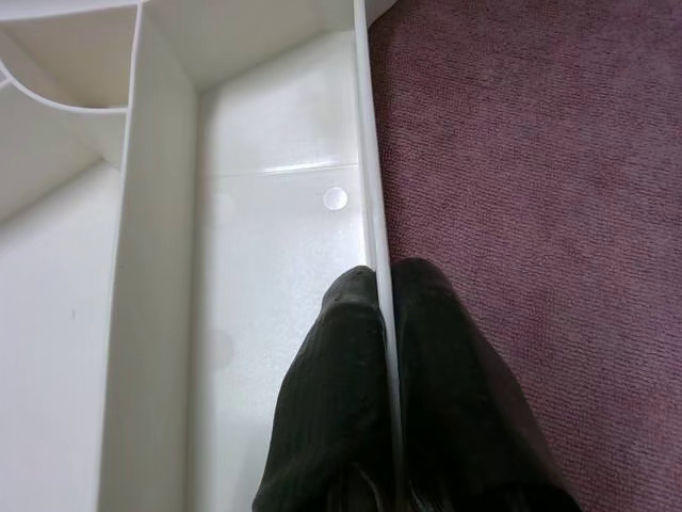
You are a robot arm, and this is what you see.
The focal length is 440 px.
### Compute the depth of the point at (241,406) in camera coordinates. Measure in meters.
Around 0.126 meters.

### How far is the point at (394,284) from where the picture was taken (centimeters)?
Roughly 8.3 centimeters.

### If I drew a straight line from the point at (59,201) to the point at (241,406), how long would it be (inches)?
I get 4.3 inches.

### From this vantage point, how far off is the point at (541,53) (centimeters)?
14.3 centimeters.

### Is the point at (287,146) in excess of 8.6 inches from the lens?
No

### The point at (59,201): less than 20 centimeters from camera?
Yes

